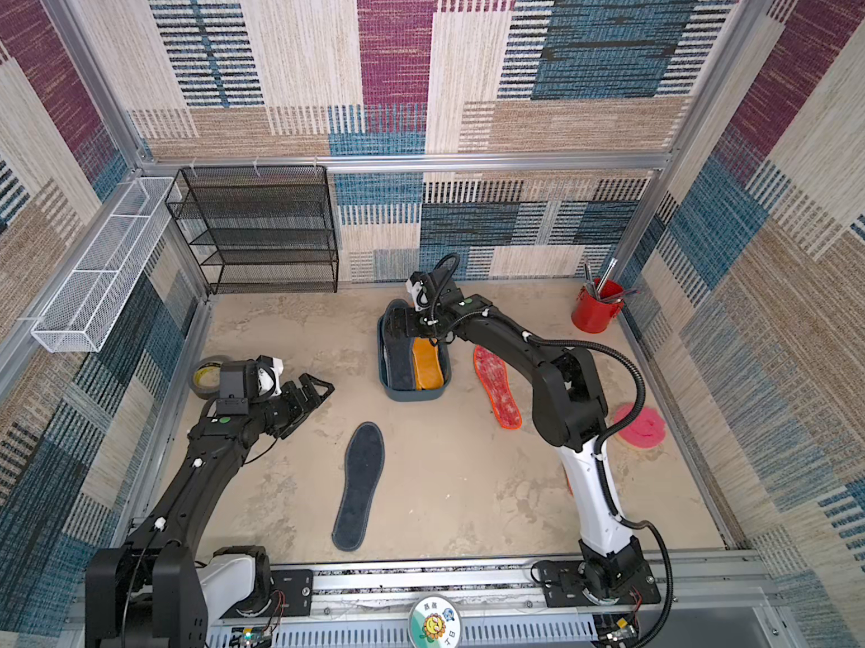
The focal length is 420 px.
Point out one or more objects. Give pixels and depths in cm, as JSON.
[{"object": "red pen cup", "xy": [595, 306], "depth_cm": 105.0}, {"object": "black wire shelf rack", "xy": [248, 225], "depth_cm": 110.5}, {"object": "white wire mesh basket", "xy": [86, 308], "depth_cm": 73.0}]
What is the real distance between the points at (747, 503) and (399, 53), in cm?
107.5
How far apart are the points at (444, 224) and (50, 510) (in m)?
1.00
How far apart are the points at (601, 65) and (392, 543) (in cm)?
100.3
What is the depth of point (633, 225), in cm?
108.3
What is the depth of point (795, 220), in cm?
68.5
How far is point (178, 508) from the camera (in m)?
0.47
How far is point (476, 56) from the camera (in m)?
0.80
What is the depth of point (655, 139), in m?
0.94
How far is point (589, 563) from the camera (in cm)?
67.4
